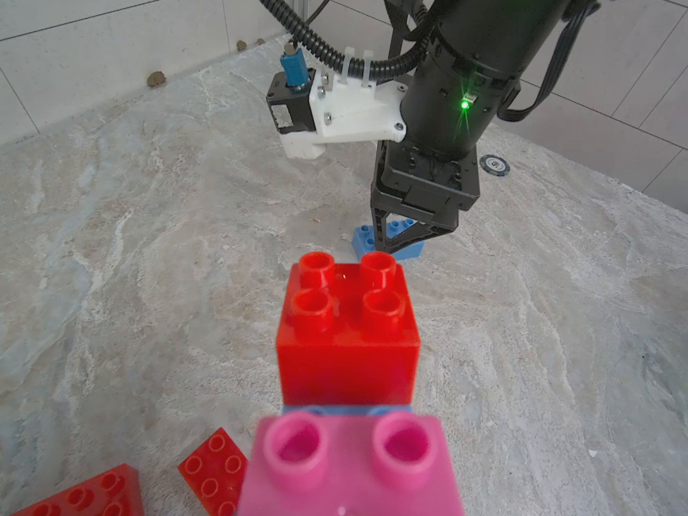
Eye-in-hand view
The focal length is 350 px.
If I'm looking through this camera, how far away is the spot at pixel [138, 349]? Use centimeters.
25.0
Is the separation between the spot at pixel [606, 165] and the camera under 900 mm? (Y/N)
Y
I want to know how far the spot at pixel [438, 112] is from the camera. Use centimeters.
21.2
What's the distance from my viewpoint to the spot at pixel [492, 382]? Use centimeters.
26.9
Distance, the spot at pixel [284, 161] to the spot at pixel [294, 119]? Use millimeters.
171
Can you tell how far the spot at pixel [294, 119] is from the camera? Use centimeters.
23.0
